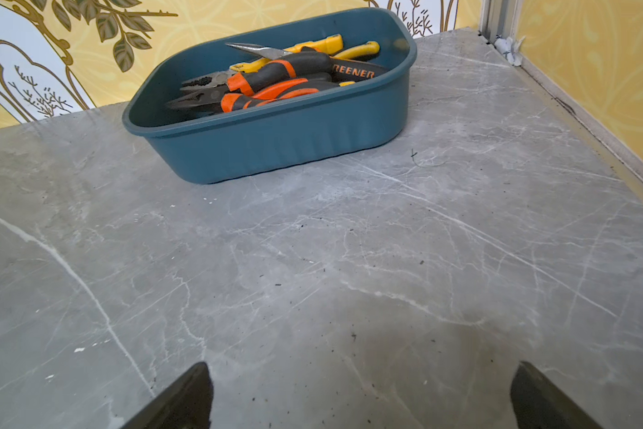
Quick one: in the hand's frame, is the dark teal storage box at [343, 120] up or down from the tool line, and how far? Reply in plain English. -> The gripper should go 3.4 centimetres up.
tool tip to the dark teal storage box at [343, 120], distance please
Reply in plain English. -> 19.0 centimetres away.
